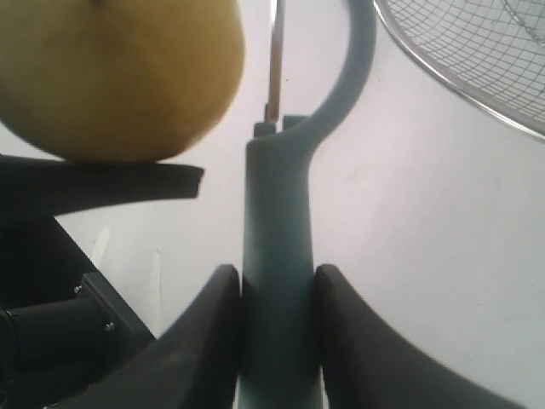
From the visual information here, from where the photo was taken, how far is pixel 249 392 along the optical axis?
0.328ft

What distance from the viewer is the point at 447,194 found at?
0.817ft

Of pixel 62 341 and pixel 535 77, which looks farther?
pixel 62 341

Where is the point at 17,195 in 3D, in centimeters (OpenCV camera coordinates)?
(-5.3, 0.2, 8.9)

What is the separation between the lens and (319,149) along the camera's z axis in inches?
12.10

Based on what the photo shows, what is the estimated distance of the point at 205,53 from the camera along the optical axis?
0.09m

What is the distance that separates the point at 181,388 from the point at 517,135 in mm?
229

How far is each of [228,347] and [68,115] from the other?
5.9 cm

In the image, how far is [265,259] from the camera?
0.11m

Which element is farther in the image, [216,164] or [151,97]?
[216,164]

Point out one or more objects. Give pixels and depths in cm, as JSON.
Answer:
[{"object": "peeler", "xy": [277, 195], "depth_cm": 11.4}]

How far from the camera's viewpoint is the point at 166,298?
40.3 centimetres

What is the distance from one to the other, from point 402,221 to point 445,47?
10.7 centimetres

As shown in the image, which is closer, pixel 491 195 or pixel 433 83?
pixel 491 195

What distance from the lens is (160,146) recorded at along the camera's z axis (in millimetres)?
92

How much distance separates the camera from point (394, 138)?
27.2 centimetres

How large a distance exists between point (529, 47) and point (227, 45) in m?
0.20

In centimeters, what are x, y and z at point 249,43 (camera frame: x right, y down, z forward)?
(-1.9, -12.4, 36.3)
